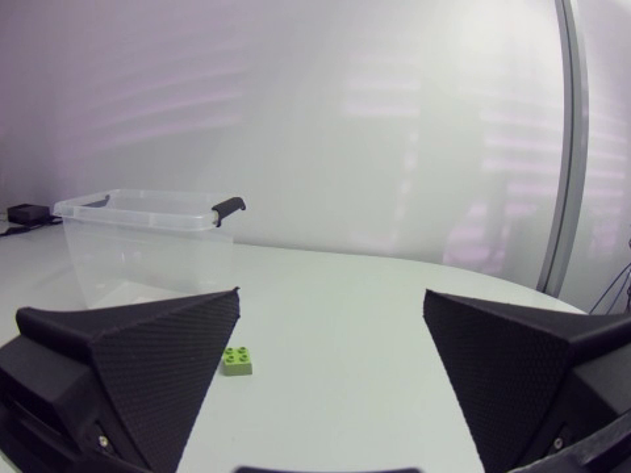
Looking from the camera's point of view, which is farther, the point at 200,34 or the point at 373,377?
the point at 200,34

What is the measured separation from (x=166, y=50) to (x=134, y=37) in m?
0.171

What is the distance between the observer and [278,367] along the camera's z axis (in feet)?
1.143

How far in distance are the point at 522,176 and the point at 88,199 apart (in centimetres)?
107.9

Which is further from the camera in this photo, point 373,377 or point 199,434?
point 373,377

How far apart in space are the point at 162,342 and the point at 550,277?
794 millimetres

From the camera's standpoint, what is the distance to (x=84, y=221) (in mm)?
322

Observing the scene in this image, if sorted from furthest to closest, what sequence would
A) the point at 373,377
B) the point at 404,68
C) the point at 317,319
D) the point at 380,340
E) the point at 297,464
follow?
the point at 404,68 → the point at 317,319 → the point at 380,340 → the point at 373,377 → the point at 297,464

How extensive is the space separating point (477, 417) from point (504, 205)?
0.872m

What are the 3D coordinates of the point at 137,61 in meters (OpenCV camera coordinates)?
(-0.592, -0.555, 0.721)

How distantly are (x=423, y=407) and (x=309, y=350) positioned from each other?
0.563 ft

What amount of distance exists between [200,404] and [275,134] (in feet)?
2.476

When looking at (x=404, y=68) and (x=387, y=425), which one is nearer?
(x=387, y=425)

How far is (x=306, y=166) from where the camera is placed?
0.777m

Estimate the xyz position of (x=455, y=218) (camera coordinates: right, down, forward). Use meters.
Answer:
(0.396, -0.048, 0.783)

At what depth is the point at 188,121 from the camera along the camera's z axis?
0.766 metres

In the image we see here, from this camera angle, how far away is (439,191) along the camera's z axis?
30.21 inches

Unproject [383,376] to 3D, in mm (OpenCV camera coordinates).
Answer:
(82, 176, 339)

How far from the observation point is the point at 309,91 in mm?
725

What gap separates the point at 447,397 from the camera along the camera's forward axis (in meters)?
0.293

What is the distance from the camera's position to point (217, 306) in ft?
0.321

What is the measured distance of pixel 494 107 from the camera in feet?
2.261

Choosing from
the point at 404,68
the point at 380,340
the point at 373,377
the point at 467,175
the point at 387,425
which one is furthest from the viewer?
the point at 467,175
